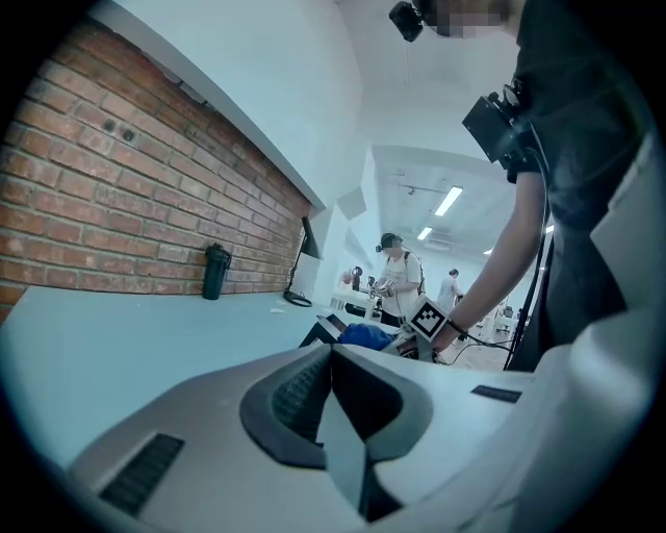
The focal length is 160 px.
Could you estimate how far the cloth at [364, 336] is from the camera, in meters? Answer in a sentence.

In camera coordinates, the cloth at [364, 336] has a depth of 0.312 m.

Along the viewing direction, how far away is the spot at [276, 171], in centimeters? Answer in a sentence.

Looking through the camera, the spot at [276, 171] is about 74.6 cm away.

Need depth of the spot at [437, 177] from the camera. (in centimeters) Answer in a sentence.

The depth of the spot at [437, 177] is 237.0 cm.

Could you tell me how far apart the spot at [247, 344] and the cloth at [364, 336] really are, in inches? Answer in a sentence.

Going straight from the spot at [247, 344] to the cloth at [364, 336] covers 11.4 in.

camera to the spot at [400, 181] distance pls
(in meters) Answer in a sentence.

The spot at [400, 181] has a depth from the camera of 2.842 m.

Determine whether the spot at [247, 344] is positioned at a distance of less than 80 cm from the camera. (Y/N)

Y.

